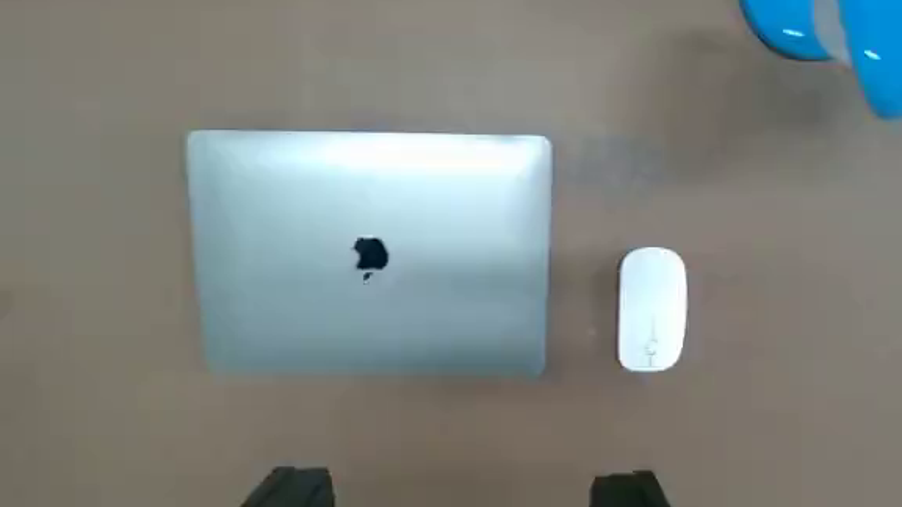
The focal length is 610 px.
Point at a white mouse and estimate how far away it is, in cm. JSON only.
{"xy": [652, 310], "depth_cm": 53.3}
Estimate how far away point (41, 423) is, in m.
0.55
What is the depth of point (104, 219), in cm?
51.6
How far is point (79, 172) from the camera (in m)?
0.51
